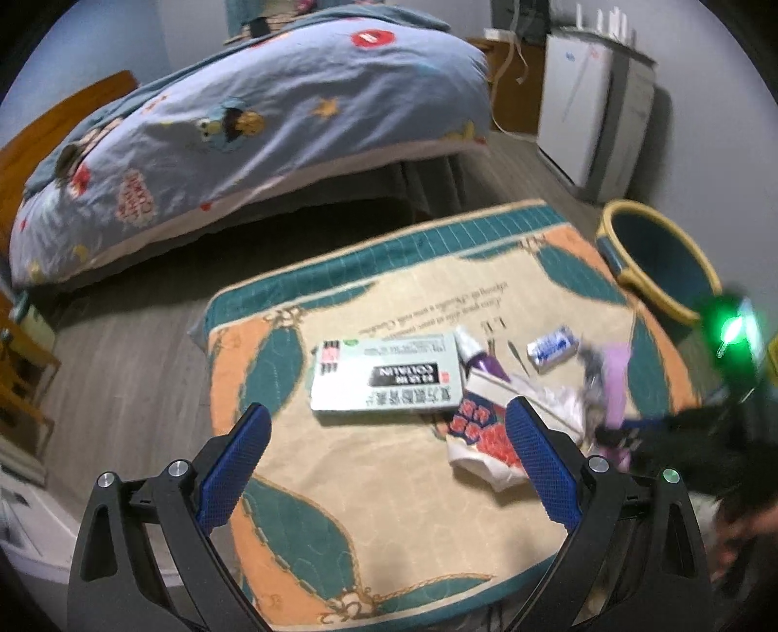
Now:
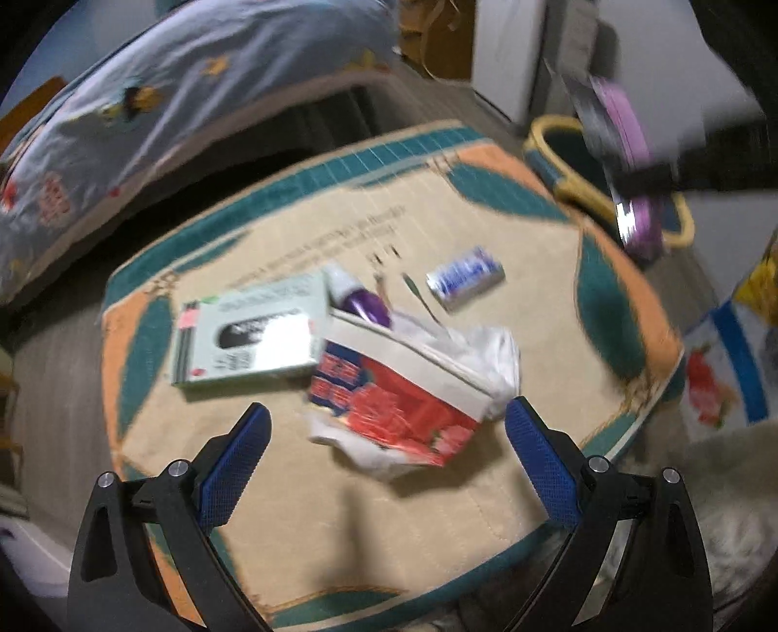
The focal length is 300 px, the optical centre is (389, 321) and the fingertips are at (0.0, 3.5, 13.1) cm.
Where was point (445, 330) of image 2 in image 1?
[542, 388]
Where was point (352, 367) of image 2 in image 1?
[485, 410]
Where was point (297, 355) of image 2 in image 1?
[437, 398]
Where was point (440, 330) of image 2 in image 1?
[539, 388]
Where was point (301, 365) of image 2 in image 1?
[440, 406]
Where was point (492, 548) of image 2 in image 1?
[555, 546]
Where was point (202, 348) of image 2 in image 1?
[348, 384]
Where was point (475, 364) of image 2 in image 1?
[561, 413]
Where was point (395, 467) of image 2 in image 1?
[510, 482]
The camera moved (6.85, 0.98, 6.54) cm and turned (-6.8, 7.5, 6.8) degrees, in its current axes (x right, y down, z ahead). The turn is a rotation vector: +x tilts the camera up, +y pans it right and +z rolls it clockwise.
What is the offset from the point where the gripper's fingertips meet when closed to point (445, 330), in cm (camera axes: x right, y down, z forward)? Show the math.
In image 1: (542, 388)
Lens distortion: too large to triangulate
Estimated depth ≈ 17.2 cm
Right of the camera = (x − centre x) × depth ÷ focal length = (445 − 389) × 17.2 ÷ 300 = 3.2 cm
Down from the camera = (y − centre y) × depth ÷ focal length = (330 − 321) × 17.2 ÷ 300 = 0.5 cm
From the fingertips = (right, down, depth) − fingertips = (3.2, 0.5, 17.2) − (0.0, 3.5, 13.1) = (3.2, -3.0, 4.1) cm
Would the fingertips close on that exact spot? no
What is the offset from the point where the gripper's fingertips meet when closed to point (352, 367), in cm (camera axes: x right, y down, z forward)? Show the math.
In image 1: (485, 410)
Lens distortion: too large to triangulate
Estimated depth ≈ 15.5 cm
Right of the camera = (x − centre x) × depth ÷ focal length = (352 − 389) × 15.5 ÷ 300 = -1.9 cm
Down from the camera = (y − centre y) × depth ÷ focal length = (367 − 321) × 15.5 ÷ 300 = 2.4 cm
From the fingertips = (right, down, depth) − fingertips = (-1.9, 2.4, 15.5) − (0.0, 3.5, 13.1) = (-1.9, -1.1, 2.4) cm
Would the fingertips close on that exact spot? no
